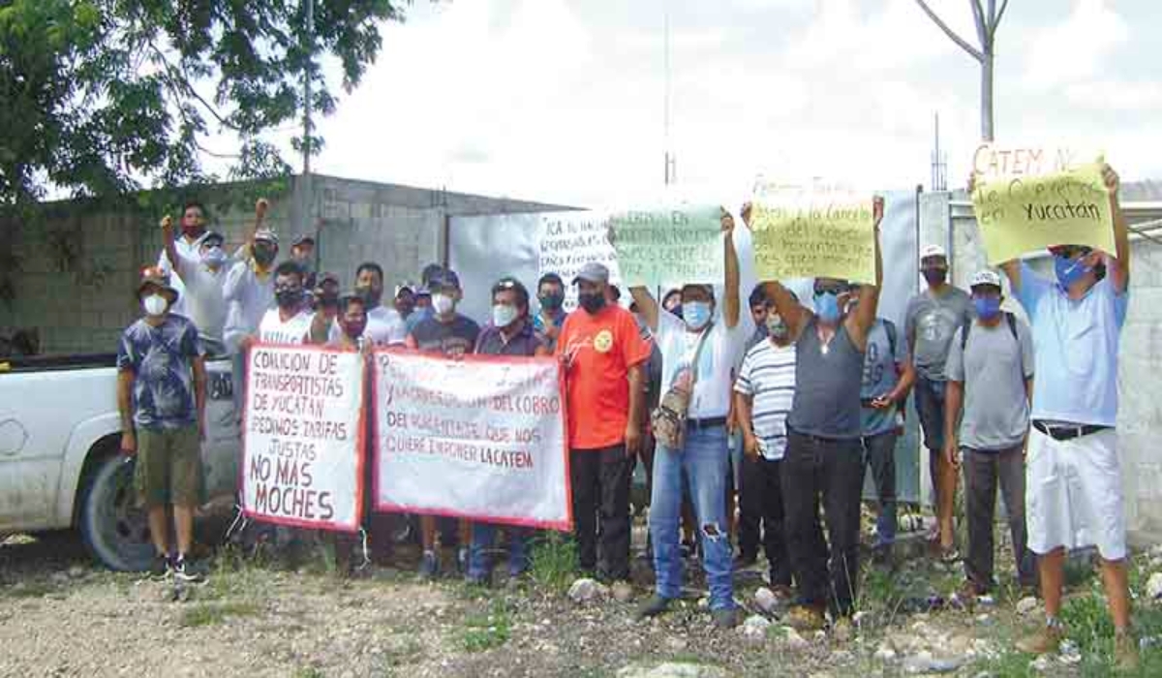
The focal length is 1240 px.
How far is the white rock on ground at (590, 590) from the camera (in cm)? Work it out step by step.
Endpoints: (567, 590), (609, 590)
Actual span ~ 22.4 cm
Span in the image = 609 - 567 = 42 px
Depth = focal length * actual span / span in the image = 1240 * 22.4 / 42 = 661.3 cm
